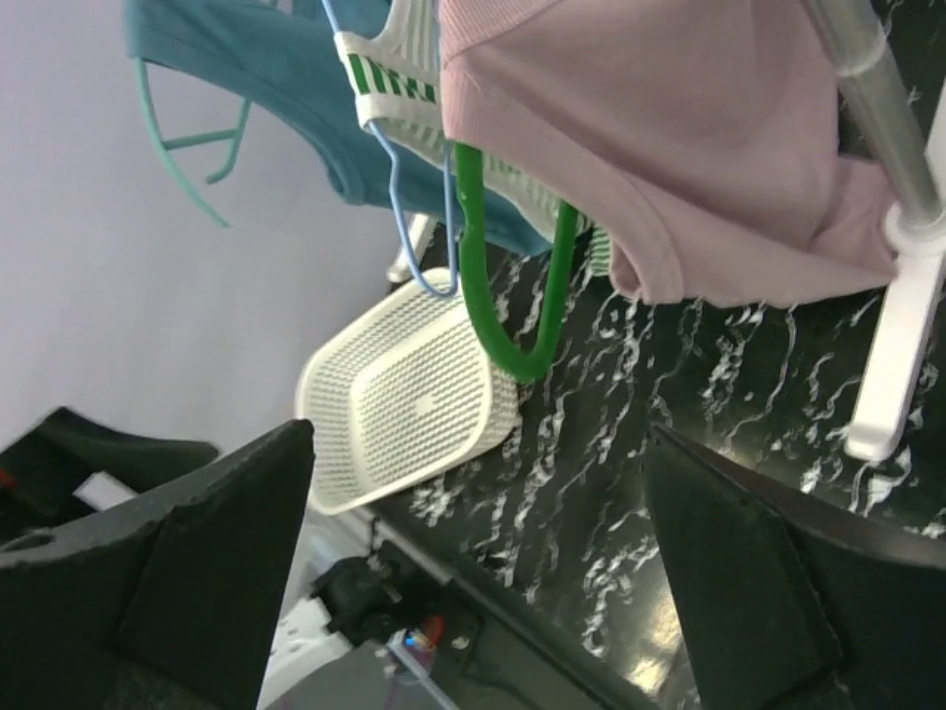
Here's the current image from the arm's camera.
Suppose the photo fades out column by column, beginning on the right. Is the pink cloth at pixel (677, 119) gone before the middle of the picture? Format: JSON -> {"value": "yes"}
Pushing the pink cloth at pixel (677, 119) from its left side in the image, would it travel toward the edge or the middle of the photo? Format: JSON -> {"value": "the edge"}
